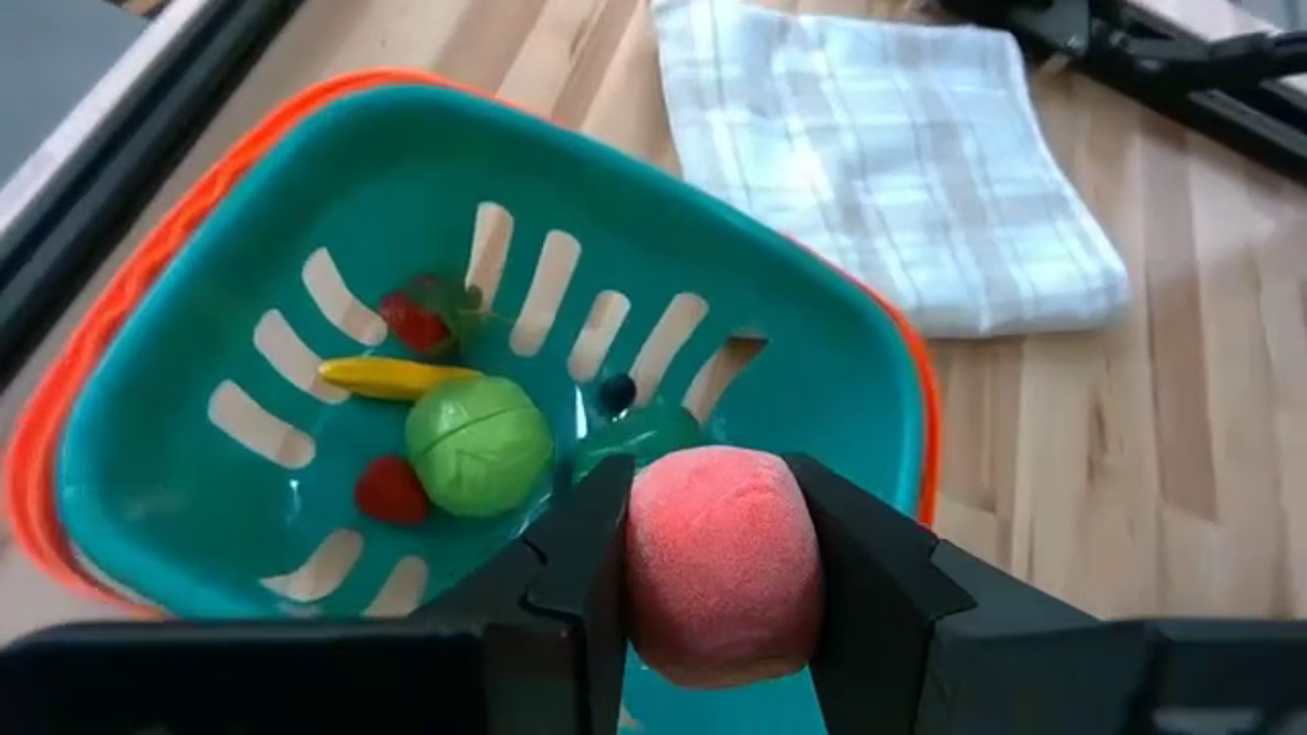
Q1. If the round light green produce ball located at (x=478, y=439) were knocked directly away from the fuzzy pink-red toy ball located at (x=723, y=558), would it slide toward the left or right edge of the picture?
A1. left

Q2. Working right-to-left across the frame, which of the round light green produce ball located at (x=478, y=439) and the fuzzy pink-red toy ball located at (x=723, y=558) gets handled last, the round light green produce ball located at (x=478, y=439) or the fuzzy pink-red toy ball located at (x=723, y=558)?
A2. the round light green produce ball

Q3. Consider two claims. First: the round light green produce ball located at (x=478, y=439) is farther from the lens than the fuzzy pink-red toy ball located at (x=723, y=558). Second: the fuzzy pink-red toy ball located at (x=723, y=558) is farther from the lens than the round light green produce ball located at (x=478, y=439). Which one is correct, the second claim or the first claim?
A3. the first claim

